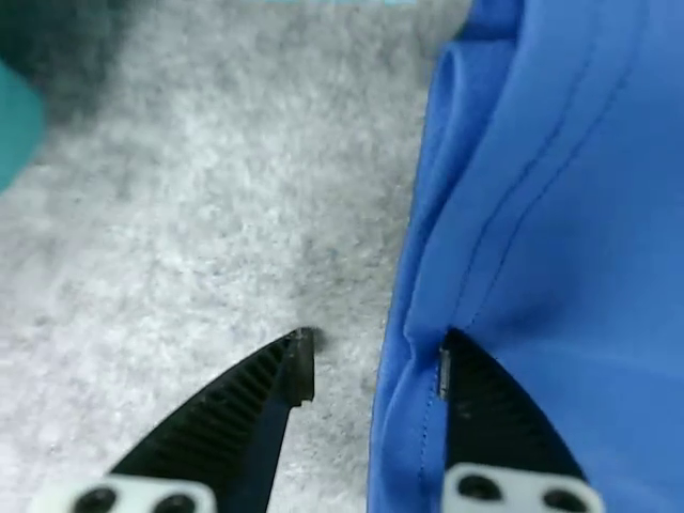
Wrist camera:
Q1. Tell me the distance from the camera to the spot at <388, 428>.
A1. 0.127 m

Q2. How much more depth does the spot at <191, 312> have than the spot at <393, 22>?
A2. 0.031 m

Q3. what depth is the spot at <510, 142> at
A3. 0.094 m

